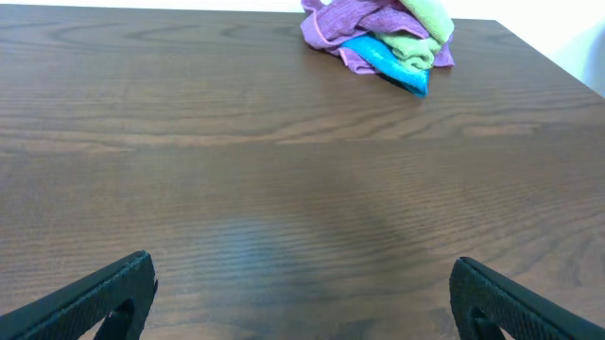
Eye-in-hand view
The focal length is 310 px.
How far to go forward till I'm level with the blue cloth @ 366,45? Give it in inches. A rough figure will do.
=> Roughly 15 inches.
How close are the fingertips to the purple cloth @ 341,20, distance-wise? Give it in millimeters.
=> The fingertips are 406 millimeters from the purple cloth @ 341,20.
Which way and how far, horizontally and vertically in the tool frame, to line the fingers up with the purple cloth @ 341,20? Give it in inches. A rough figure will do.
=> The sideways and vertical offset from the gripper's axis to the purple cloth @ 341,20 is 2 inches right and 3 inches up.
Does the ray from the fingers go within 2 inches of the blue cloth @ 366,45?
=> No.
